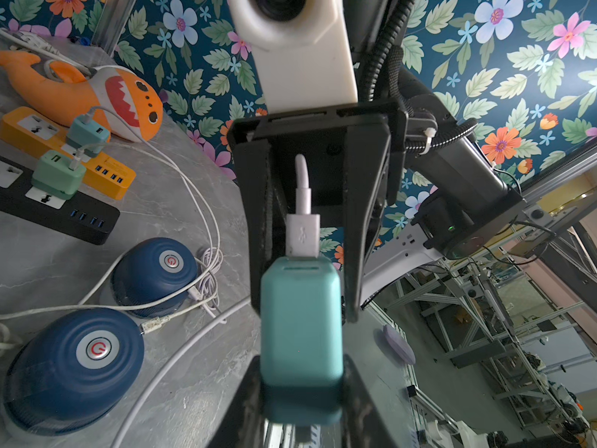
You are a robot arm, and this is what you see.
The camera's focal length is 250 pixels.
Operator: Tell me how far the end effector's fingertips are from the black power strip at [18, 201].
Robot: 41.0 cm
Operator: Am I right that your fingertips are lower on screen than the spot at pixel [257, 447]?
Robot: no
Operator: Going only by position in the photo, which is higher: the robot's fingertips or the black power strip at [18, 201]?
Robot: the black power strip at [18, 201]
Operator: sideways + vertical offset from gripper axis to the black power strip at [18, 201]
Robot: left 34.6 cm, down 2.3 cm
